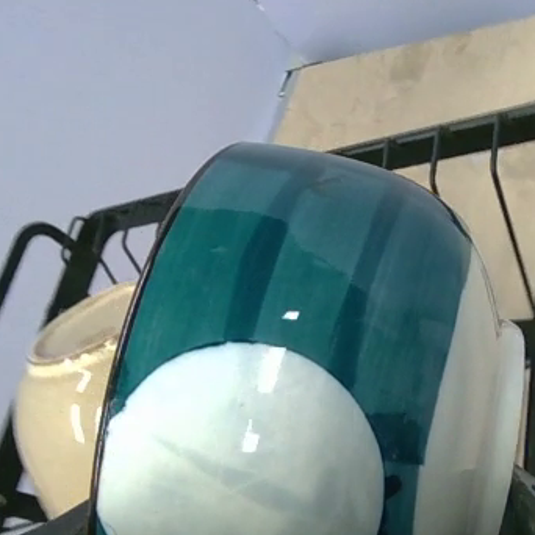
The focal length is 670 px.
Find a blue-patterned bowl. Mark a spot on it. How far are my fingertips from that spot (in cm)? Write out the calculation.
Where the fingertips would meet: at (328, 477), depth ≈ 14.8 cm
Blue-patterned bowl: at (310, 427), depth ≈ 9.1 cm
Ahead = object depth - fingertip depth = 9.1 - 14.8 = -5.7 cm
Right of the fingertips ≈ 0.1 cm
Down from the fingertips ≈ -1.6 cm
Straight-line distance = sqrt(ahead^2 + right^2 + down^2) = sqrt((-5.7)^2 + 0.1^2 + (-1.6)^2) = 5.9 cm
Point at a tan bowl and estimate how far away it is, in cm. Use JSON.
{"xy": [69, 360], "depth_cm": 23.1}
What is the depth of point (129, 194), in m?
0.622
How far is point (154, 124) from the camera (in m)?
0.638
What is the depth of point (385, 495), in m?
0.094
